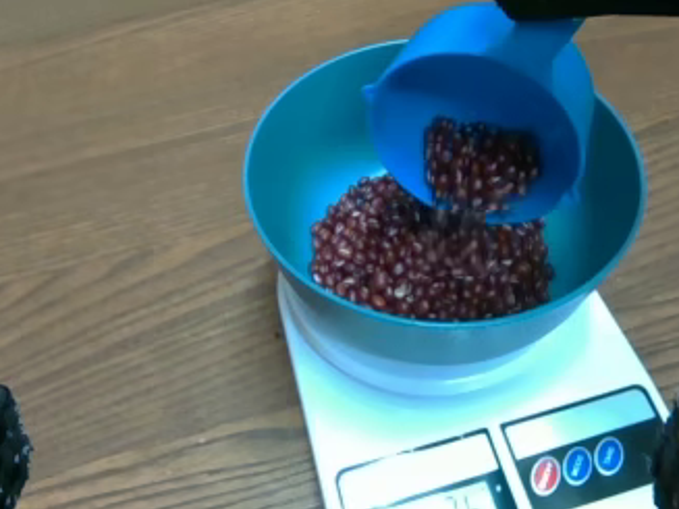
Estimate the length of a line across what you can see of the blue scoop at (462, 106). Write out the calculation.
Actual span ≈ 8.7 cm
Endpoints: (364, 89), (590, 130)
Span in pixels = √((590 − 364)² + (130 − 89)²) = 230 px
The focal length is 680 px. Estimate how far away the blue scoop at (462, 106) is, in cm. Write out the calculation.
Distance from the camera = focal length × actual span ÷ span in pixels = 680 × 8.7 ÷ 230 = 25.7 cm
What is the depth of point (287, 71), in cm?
50.7
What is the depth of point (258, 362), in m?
0.34
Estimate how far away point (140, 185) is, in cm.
43.2
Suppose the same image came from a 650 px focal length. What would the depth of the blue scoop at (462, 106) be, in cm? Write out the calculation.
Distance from the camera = focal length × actual span ÷ span in pixels = 650 × 8.7 ÷ 230 = 24.6 cm
